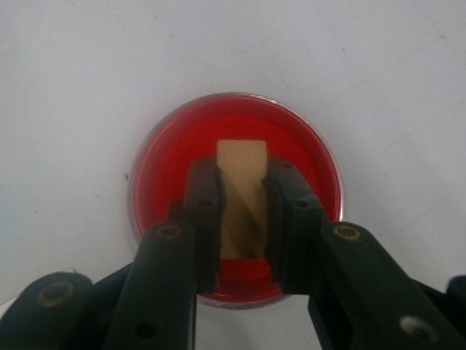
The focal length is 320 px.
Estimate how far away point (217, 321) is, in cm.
12.1
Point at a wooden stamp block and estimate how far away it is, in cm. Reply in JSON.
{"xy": [242, 190], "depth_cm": 8.7}
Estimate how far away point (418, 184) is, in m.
0.136
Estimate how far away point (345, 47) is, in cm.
14.7
